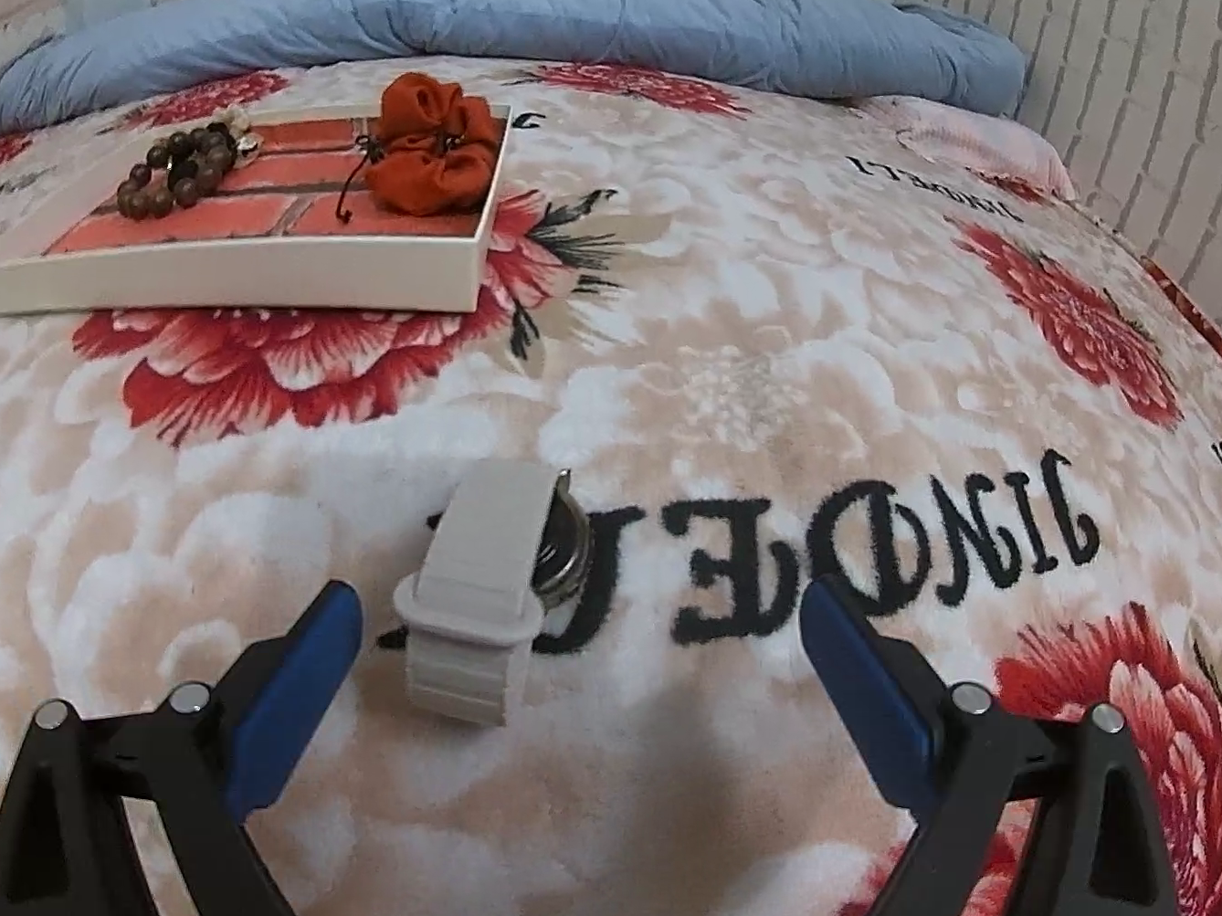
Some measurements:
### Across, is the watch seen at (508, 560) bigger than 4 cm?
no

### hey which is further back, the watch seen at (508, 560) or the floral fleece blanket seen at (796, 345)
the floral fleece blanket

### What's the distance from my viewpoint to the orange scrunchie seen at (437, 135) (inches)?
11.3 in

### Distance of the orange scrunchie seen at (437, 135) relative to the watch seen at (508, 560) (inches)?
10.7 in

